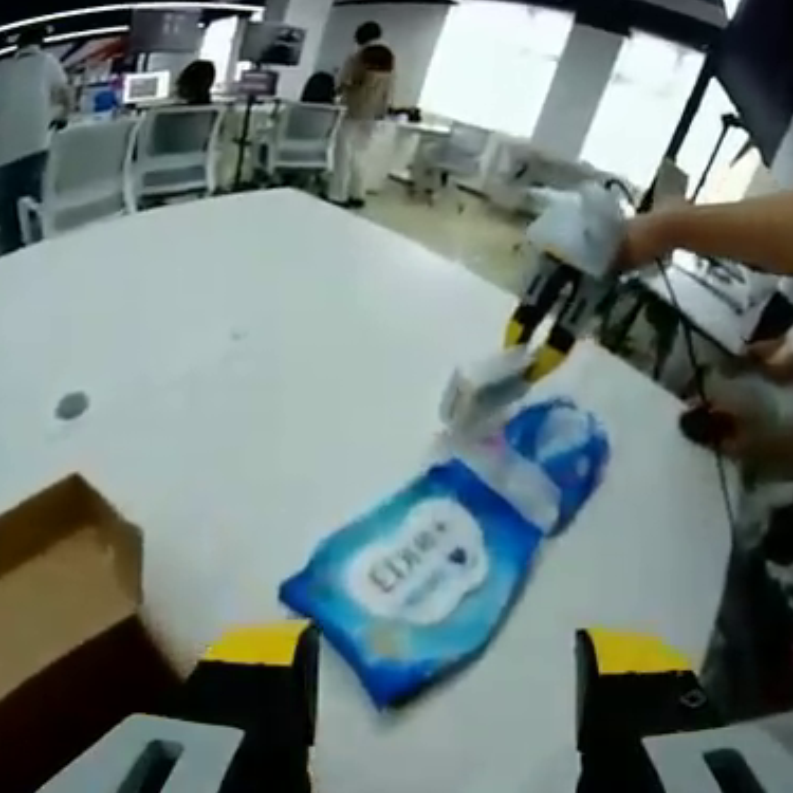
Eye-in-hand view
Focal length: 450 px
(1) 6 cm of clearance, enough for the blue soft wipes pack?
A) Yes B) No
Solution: B
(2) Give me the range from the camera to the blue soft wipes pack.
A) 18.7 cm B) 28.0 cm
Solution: B
